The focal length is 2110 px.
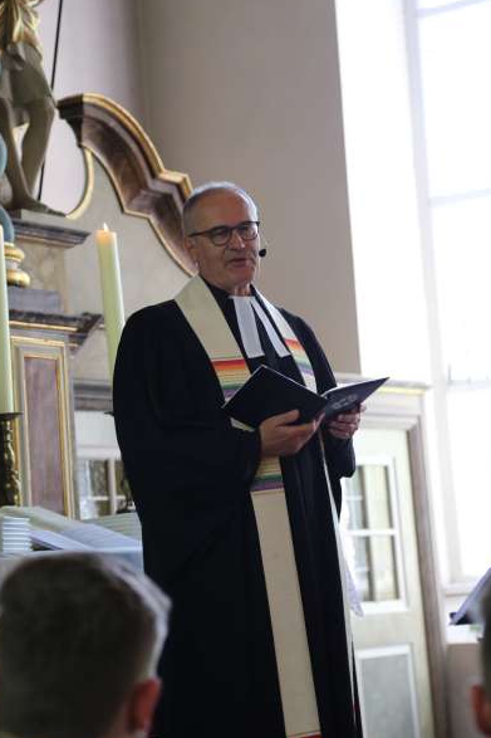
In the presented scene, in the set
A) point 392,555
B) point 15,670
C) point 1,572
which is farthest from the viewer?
point 392,555

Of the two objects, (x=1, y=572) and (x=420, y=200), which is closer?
(x=1, y=572)

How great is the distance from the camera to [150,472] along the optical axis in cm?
511

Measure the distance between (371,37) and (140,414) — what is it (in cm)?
763

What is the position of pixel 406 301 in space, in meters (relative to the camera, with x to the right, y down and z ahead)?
(0.94, -0.40, 12.32)

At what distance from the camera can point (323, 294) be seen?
11.7 m

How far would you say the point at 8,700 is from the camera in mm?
2426

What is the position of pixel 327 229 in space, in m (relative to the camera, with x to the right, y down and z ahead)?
(0.45, -0.78, 11.79)

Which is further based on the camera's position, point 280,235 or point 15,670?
point 280,235

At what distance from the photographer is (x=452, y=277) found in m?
12.8

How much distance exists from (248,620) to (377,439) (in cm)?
628

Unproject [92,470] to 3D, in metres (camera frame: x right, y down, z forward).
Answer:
(-0.67, 0.44, 9.25)

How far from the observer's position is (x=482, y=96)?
1283 centimetres

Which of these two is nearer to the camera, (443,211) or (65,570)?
(65,570)

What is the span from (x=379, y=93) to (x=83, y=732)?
10327 millimetres

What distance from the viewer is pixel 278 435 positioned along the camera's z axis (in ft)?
16.6

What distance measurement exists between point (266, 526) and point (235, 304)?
2.22ft

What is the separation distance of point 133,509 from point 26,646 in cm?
397

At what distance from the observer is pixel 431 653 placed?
11.2 m

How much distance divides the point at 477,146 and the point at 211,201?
7.45 metres

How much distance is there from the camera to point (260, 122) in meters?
12.2

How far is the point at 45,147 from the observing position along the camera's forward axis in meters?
8.22

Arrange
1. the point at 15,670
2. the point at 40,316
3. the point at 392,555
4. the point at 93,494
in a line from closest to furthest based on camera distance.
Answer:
the point at 15,670 → the point at 40,316 → the point at 93,494 → the point at 392,555
